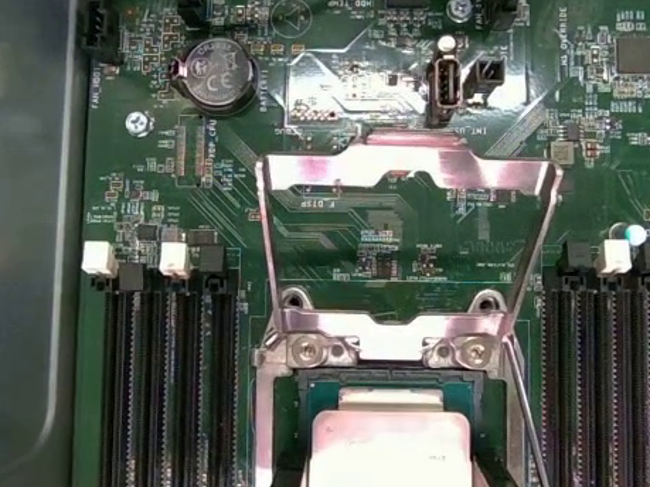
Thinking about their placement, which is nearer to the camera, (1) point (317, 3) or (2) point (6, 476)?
(2) point (6, 476)

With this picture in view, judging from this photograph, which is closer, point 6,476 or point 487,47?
point 6,476

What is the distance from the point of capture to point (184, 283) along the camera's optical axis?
0.15 metres

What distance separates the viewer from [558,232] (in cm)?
15.8

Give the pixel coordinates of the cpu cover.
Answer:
(385, 162)

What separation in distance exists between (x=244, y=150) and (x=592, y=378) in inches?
4.64

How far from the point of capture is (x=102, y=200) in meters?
0.17

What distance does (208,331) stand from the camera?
6.32 inches

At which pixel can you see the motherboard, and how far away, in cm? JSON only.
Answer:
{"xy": [322, 82], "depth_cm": 16.5}

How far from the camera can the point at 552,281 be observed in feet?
0.51

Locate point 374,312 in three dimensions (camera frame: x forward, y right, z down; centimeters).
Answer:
(16.0, 1.4, 1.9)

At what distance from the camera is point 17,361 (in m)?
0.14

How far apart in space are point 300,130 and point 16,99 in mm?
73

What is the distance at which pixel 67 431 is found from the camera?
6.37 inches

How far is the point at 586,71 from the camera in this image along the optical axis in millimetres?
160

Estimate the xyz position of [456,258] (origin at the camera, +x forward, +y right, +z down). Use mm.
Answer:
(160, 38, 4)

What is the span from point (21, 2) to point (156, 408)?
0.366 ft

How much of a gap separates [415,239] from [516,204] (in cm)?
3.1

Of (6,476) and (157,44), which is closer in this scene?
(6,476)
